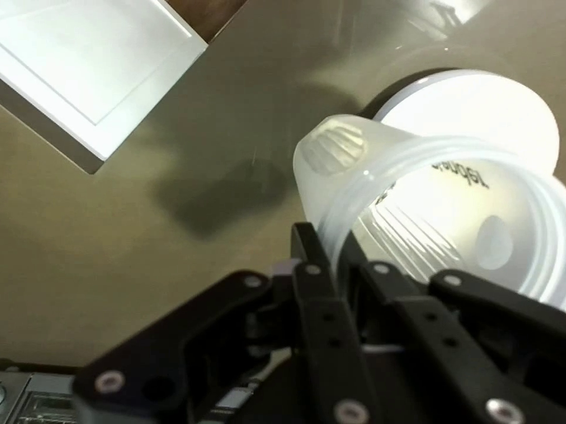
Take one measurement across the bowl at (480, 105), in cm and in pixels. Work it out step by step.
True size ≈ 13.0 cm
Edges: (403, 88), (559, 134)
Size in the image = sqrt((559 - 403)^2 + (134 - 88)^2) = 163 px
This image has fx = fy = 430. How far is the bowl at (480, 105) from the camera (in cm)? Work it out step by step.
Distance from the camera = focal length * true size / size in the image = 430 * 13.0 / 163 = 34.3 cm
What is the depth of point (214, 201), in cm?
49.3
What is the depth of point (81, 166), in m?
0.49
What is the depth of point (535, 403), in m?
0.07
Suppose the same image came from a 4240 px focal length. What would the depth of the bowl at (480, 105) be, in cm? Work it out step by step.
Distance from the camera = focal length * true size / size in the image = 4240 * 13.0 / 163 = 338.2 cm
